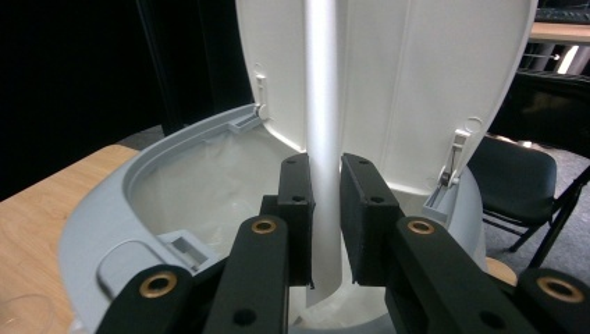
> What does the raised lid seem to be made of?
It seems to be made of plastic.
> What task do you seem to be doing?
Putting a white tube in a bin.
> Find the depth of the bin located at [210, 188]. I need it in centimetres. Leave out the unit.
24
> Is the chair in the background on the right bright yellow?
No, it's black.
